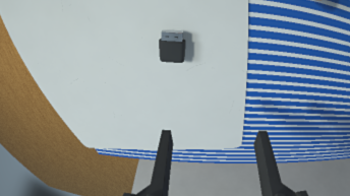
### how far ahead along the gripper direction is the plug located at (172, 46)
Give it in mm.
80 millimeters

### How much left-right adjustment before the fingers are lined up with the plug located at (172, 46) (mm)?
38 millimeters left

